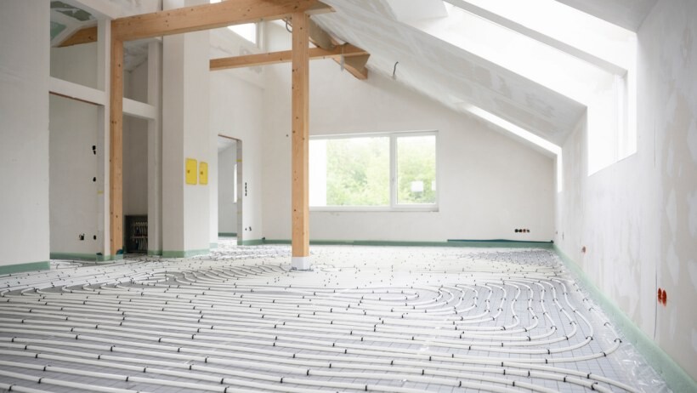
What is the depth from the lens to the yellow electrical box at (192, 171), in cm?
794.5
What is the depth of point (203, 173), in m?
8.21
